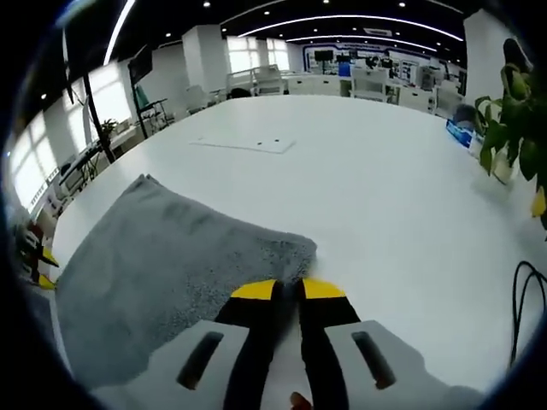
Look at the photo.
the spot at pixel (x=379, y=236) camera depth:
0.151 m
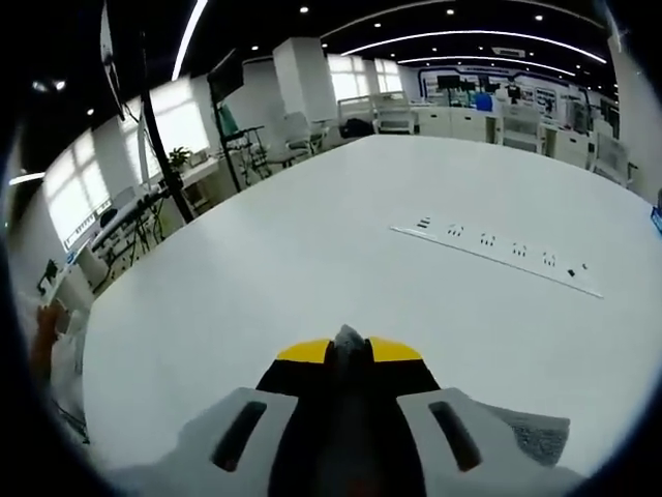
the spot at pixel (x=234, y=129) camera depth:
1.376 m
